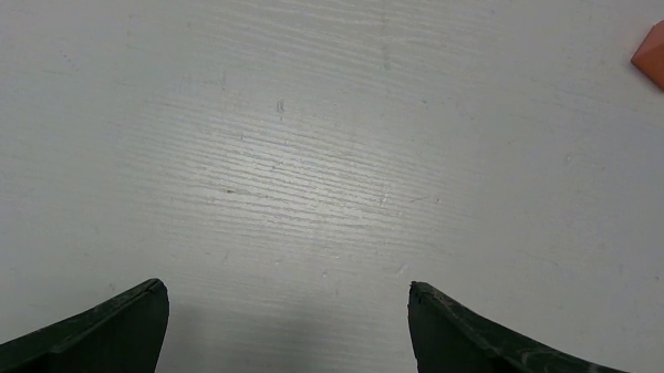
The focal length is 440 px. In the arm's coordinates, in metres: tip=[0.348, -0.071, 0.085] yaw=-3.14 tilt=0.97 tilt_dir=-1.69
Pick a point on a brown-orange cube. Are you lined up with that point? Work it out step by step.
Brown-orange cube: pixel (645, 55)
Going straight down, the gripper lands at: (267, 286)
Offset right in the picture ~ 0.215 m
Offset up in the picture ~ 0.134 m
Picture right, in the arm's axes = (cos(yaw), sin(yaw)) = (cos(-3.14), sin(-3.14)) = (-1.000, -0.002)
Picture up, in the arm's axes = (-sin(yaw), cos(yaw)) = (0.002, -1.000)
Move = offset right * picture right + offset up * picture up = 0.215 * (-1.000, -0.002) + 0.134 * (0.002, -1.000) = (-0.215, -0.134) m
Target = tip + move = (0.348, -0.071) + (-0.215, -0.134) = (0.133, -0.205) m
Distance to move = sqrt((-0.215)**2 + (-0.134)**2) = 0.253 m
Lined up (within 0.02 m)? 0.253 >= 0.02, so no
